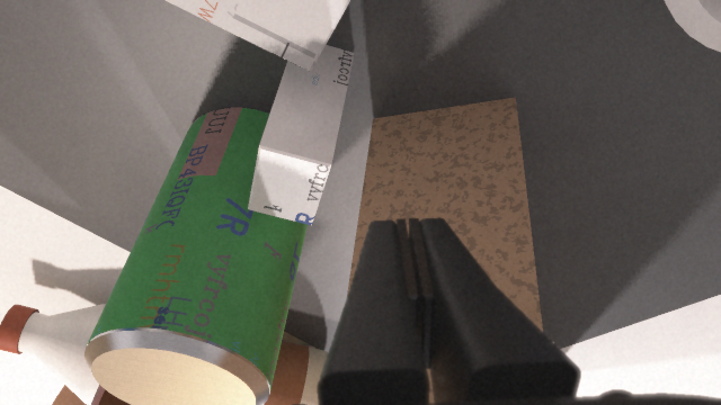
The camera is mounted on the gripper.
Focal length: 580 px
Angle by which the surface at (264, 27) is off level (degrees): 0°
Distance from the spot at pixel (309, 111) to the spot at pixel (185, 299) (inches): 3.0 in
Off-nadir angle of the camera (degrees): 48°
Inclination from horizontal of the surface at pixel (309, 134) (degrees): 90°
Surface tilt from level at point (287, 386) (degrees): 75°
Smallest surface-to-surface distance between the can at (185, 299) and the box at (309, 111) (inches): 0.3 in
